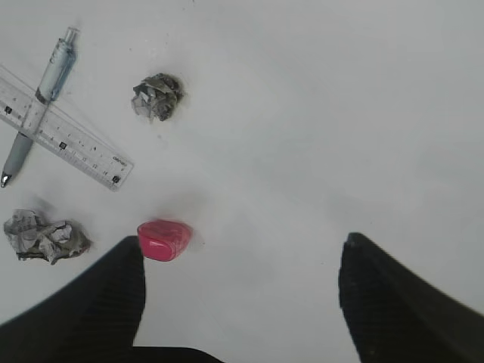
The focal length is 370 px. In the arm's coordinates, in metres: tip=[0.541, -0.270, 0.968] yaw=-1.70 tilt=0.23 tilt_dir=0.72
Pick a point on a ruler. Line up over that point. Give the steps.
Ruler: at (59, 135)
Spot straight below the gripper: (274, 139)
Offset right in the picture ≈ -0.178 m
Offset up in the picture ≈ -0.003 m
Picture right, in the arm's axes = (cos(yaw), sin(yaw)) = (cos(-1.70), sin(-1.70)) = (-0.129, -0.992)
Picture up, in the arm's axes = (-sin(yaw), cos(yaw)) = (0.992, -0.129)
Move = offset right × picture right + offset up × picture up = -0.178 × (-0.129, -0.992) + (-0.003) × (0.992, -0.129) = (0.020, 0.177) m
Target = tip + move = (0.541, -0.270) + (0.020, 0.177) = (0.561, -0.093) m
Length of the move = √(0.020² + 0.177²) = 0.178 m
Lined up already (within 0.02 m)? 0.178 ≥ 0.02, so no
